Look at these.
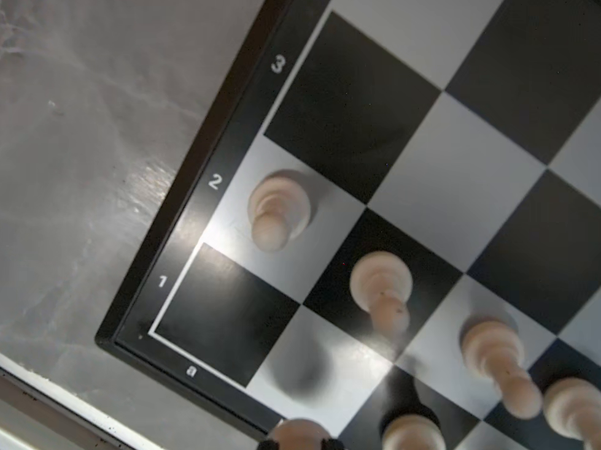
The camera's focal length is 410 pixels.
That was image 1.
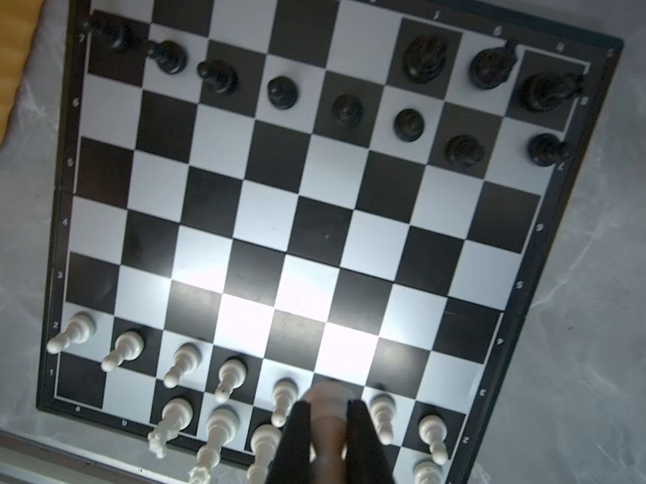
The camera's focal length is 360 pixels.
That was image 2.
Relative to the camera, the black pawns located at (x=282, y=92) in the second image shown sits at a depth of 181 millimeters.
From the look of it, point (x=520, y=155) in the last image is 184 millimeters from the camera.
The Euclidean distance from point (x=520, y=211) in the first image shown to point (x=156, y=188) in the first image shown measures 102 millimeters.
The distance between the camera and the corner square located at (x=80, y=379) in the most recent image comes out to 239 millimeters.
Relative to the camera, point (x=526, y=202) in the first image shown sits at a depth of 105 millimeters.
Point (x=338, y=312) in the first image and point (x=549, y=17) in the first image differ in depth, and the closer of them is point (x=549, y=17) in the first image.
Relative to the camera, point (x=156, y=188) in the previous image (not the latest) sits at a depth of 127 millimeters.
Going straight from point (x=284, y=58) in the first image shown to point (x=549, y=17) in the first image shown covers 61 millimeters.
